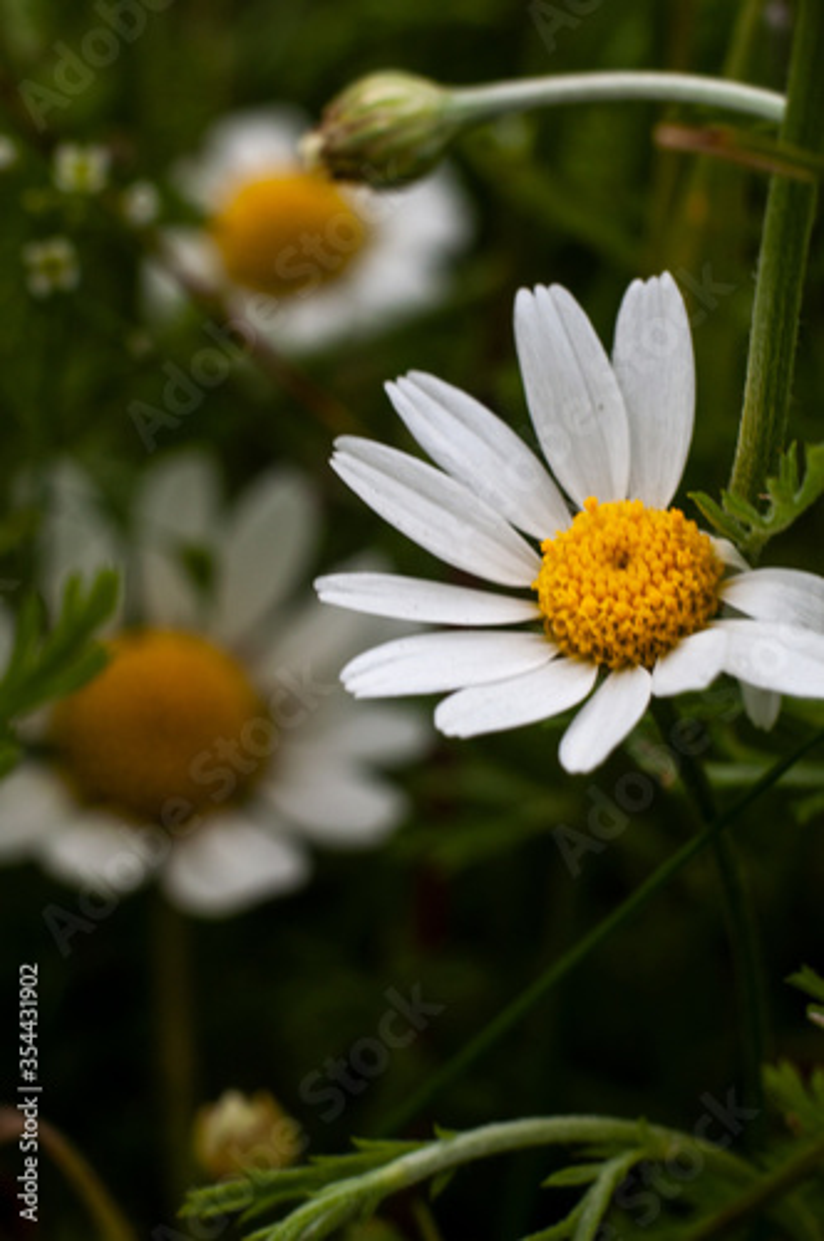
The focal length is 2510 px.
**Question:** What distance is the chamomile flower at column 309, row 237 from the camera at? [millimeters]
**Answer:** about 251 mm

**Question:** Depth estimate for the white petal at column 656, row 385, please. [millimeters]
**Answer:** about 133 mm

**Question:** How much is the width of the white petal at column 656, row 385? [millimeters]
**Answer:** about 4 mm

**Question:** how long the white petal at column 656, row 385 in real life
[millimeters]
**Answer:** about 12 mm

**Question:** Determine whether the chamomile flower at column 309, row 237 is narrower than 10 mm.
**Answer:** no

